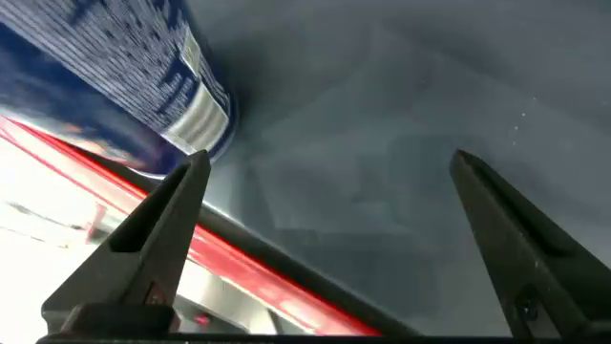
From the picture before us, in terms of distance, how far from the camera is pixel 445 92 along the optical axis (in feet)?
0.556

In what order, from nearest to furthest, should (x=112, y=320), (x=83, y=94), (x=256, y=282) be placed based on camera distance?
(x=112, y=320) → (x=83, y=94) → (x=256, y=282)

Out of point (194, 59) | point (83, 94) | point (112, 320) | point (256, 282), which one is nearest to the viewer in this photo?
point (112, 320)

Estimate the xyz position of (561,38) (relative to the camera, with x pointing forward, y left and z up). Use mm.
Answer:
(179, -147, 78)

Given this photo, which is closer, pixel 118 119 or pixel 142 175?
pixel 118 119

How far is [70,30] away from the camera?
0.068 meters

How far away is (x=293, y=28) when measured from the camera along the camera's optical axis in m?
0.178

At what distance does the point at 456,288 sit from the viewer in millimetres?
143

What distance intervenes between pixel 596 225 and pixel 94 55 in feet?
0.703

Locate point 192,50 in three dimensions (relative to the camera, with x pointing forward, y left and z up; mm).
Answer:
(105, 38, 42)

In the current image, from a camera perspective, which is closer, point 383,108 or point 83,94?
point 83,94

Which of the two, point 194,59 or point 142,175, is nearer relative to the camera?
point 194,59

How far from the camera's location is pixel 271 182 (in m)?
0.154

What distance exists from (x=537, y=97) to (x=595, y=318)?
14.4 centimetres

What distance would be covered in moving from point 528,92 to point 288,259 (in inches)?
6.15

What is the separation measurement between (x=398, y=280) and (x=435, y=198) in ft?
0.144

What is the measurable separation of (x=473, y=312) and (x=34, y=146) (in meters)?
0.225

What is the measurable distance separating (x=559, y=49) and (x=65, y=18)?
0.748ft

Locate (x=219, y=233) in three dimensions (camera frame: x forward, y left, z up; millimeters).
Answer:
(150, 41, -28)

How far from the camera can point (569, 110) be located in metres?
0.168

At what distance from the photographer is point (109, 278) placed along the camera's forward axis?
72mm

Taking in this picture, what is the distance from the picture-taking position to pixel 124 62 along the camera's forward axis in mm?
83

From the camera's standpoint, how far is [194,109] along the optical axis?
0.387 feet
